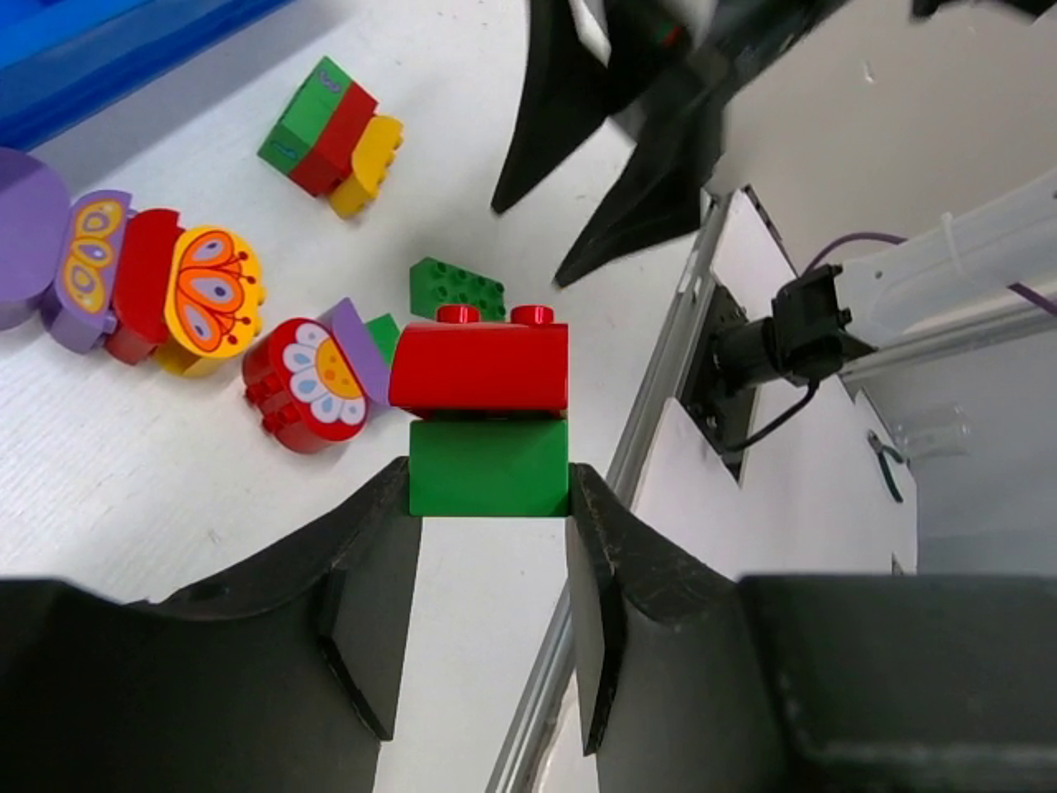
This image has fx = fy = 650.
Input: Thinking about their actual sizes, which is smaller, the butterfly block seen at (303,384) or the red block seen at (456,362)?
Output: red block
Input: To put the butterfly block seen at (303,384) where the green block seen at (474,470) is, should it go right or left in the photo?
Output: right
Input: Seen from the camera, does the green block seen at (474,470) appear farther or closer than the butterfly block seen at (303,384)?
Output: closer
